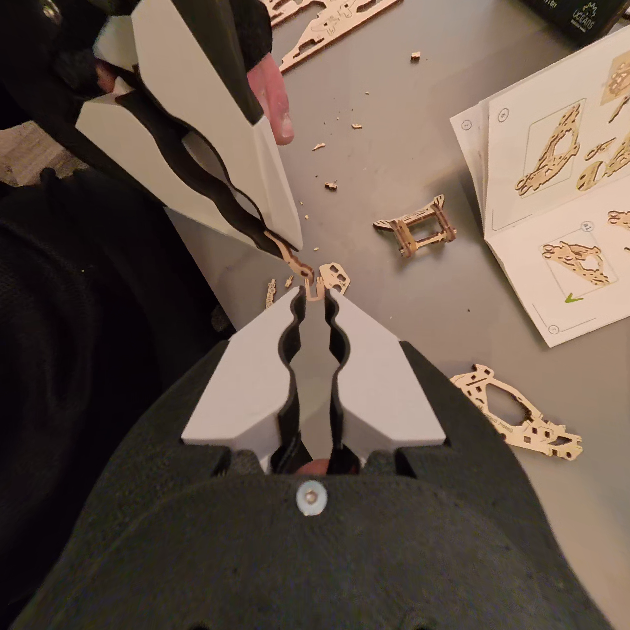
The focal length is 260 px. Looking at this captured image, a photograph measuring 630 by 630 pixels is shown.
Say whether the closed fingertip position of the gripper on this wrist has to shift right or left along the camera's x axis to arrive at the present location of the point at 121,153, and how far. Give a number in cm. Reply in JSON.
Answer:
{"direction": "left", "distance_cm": 8.2}

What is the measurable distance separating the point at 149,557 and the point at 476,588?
0.051m

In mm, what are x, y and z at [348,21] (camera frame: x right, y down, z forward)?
(31, -272, 245)

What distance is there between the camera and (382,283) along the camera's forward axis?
0.216 meters

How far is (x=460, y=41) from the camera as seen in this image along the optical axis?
22.6 cm

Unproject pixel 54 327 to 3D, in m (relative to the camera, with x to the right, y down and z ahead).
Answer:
(-0.190, 0.009, 0.192)

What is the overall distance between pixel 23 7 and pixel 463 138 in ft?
0.710

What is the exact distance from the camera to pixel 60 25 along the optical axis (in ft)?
0.273

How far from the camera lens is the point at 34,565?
17.5 cm

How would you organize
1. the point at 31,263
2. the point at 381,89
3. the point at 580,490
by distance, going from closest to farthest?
the point at 580,490 < the point at 31,263 < the point at 381,89

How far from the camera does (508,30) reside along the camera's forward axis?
0.219 metres

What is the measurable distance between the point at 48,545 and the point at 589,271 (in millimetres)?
418

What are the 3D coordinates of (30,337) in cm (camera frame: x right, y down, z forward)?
(-19.2, 1.5, 17.8)

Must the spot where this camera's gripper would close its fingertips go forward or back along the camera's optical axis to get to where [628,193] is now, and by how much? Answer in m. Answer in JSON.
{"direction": "forward", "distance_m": 0.034}

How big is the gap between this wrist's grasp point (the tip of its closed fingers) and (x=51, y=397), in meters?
0.198

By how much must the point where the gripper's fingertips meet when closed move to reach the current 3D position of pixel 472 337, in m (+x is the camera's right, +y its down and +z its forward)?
(0.118, 0.032, 0.046)

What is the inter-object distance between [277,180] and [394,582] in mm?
130

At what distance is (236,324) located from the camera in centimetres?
23.6

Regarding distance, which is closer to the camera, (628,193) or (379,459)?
(379,459)

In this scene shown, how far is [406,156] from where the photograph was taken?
225mm

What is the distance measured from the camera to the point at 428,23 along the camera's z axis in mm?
233

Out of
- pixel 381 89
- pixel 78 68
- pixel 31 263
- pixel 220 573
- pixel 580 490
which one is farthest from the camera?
pixel 381 89

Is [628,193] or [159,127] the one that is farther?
[628,193]

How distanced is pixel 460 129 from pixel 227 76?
0.164 meters

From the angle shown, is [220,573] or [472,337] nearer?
[220,573]

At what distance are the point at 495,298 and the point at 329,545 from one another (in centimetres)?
21.1

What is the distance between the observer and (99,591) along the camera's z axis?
39 millimetres
